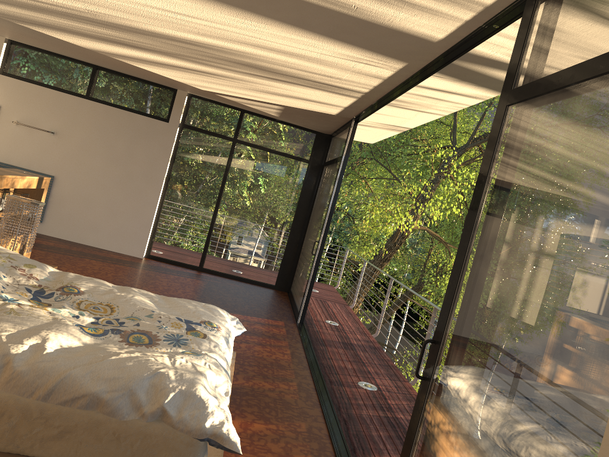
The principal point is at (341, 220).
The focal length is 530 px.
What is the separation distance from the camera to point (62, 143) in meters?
7.30

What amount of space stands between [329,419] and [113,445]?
1.93 metres

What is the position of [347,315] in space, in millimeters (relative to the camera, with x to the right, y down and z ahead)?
(89, 1351, 7520)

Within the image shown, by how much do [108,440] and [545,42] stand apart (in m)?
2.15

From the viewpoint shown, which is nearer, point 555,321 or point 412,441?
point 555,321

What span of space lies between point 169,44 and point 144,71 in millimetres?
1634

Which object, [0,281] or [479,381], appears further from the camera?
[0,281]

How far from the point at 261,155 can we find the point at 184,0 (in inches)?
202

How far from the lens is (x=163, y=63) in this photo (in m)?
4.33

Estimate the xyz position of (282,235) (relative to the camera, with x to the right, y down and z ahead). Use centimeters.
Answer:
(-90, 23, 798)

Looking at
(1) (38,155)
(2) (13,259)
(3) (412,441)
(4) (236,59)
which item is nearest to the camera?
(3) (412,441)

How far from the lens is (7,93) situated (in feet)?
23.5

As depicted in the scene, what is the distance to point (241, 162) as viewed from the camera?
25.6 ft

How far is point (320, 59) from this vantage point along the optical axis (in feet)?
11.9

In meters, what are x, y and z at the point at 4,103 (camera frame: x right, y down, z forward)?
(-4.59, -1.59, 7.16)

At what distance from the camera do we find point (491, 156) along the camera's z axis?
209 centimetres

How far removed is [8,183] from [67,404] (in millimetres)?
3133

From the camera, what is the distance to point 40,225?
24.0ft

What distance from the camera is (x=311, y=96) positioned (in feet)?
16.5

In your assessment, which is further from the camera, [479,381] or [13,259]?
[13,259]

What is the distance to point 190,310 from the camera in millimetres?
3151

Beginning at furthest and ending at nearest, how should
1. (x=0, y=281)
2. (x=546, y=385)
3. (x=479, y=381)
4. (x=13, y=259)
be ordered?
(x=13, y=259) → (x=0, y=281) → (x=479, y=381) → (x=546, y=385)

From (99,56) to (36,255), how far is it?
2.62 meters
